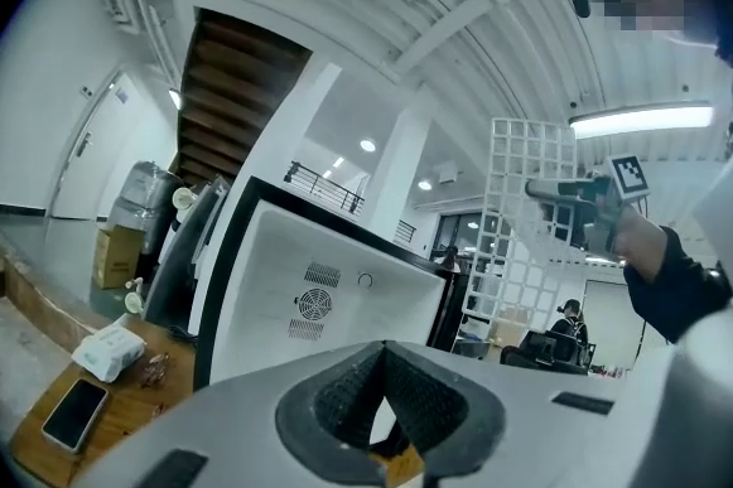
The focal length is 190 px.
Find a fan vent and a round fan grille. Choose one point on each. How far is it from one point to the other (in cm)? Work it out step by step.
Fan vent: at (321, 274), depth ≈ 47.3 cm
Round fan grille: at (316, 304), depth ≈ 46.4 cm
Gap across the image ≈ 7.9 cm
Depth gap = 47.3 − 46.4 = 0.9 cm
Straight-line distance = √(gap across the image² + depth gap²) = √(7.9² + 0.9²) = 8.0 cm
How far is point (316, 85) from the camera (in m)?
1.22
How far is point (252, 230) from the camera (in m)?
0.21
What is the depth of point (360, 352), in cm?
9.4
